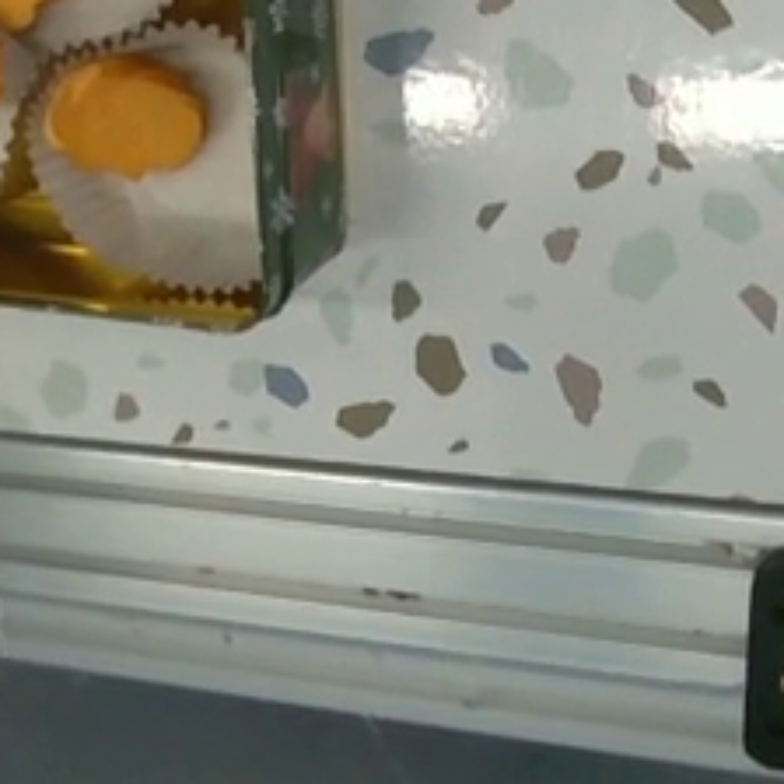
Suppose you trimmed away the right half of the picture. Would most of the orange cookie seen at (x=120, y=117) remain?
Answer:
yes
To push the orange cookie aside, should the gripper travel along the right or left part of the frame?
Answer:
left
